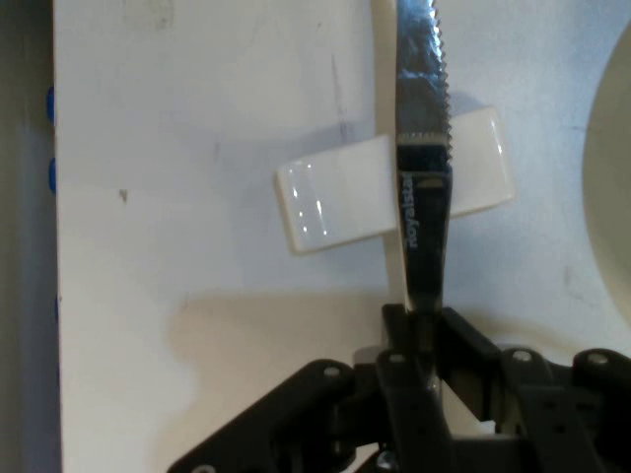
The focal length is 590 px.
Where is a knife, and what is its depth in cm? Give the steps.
Position in the image: (424, 169)
Edges: (396, 176), (452, 176)
Size in the image = 452 - 396 = 56 px
Physical size ≈ 1.6 cm
Distance from the camera = focal length * physical size / size in the image = 590 * 1.6 / 56 = 16.9 cm
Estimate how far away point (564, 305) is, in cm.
19.9
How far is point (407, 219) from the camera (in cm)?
17.4
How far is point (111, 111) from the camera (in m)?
0.22
